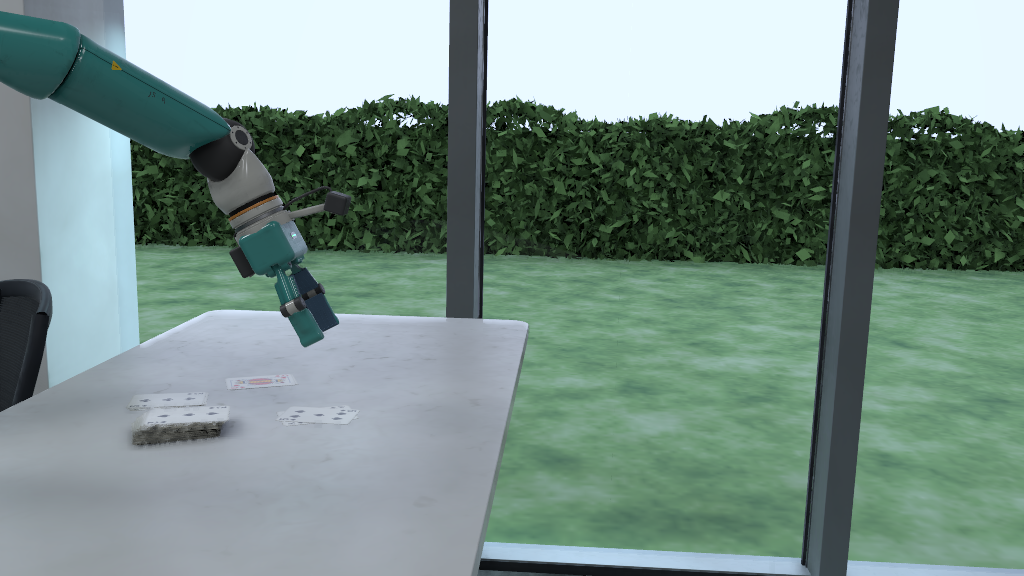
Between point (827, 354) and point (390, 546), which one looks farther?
point (827, 354)

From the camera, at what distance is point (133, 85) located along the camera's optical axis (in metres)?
0.917

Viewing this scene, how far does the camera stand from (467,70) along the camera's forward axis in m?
2.338

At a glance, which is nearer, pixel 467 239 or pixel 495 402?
pixel 495 402

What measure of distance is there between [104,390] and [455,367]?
0.471 m

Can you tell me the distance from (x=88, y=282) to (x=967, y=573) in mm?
2629

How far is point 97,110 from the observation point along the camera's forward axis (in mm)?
908

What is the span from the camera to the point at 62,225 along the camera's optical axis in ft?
7.722

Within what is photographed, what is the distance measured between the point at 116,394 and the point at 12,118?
4.550 feet

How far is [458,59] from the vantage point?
2.335 metres

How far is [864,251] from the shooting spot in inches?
92.49

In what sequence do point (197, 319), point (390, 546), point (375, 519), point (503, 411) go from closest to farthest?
point (390, 546) → point (375, 519) → point (503, 411) → point (197, 319)

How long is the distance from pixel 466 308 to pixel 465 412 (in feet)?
4.387

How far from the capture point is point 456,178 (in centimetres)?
238.7

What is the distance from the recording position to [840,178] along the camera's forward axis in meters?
2.432

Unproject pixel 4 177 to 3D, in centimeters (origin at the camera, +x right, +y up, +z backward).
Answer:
(-125.4, 27.3, -223.1)

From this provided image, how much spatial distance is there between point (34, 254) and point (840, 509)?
2213 millimetres

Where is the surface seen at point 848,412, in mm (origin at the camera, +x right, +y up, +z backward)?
(903, -334, -2423)

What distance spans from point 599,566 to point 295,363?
1573 millimetres

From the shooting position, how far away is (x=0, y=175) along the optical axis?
223.1 centimetres

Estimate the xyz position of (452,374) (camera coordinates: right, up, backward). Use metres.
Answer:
(-0.085, -0.123, -1.284)

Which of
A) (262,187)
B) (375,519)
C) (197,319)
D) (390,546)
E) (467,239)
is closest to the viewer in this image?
(390,546)
